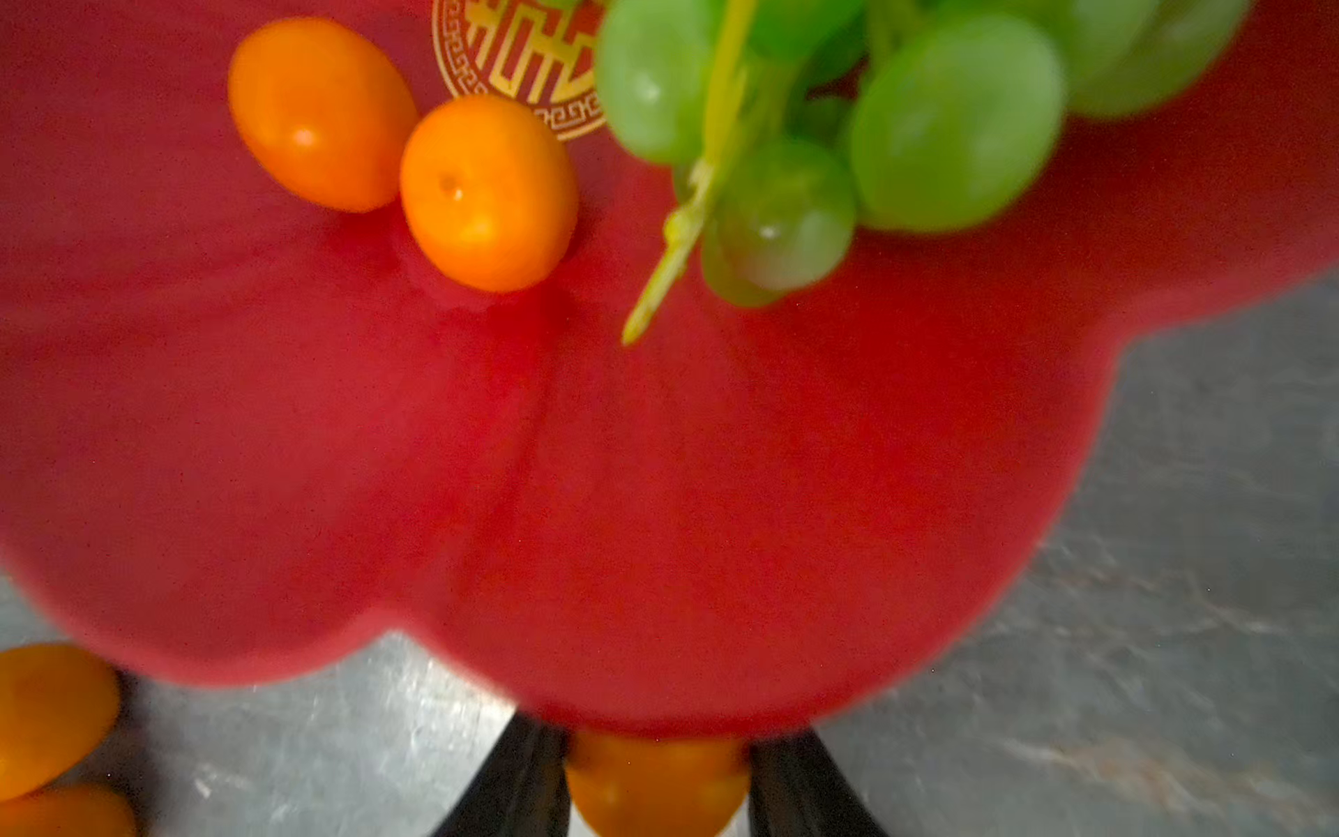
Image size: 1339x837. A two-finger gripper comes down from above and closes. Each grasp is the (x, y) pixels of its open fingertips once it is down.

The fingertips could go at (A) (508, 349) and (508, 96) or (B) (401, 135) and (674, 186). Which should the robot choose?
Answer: A

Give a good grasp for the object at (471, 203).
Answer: [[502, 72], [526, 374]]

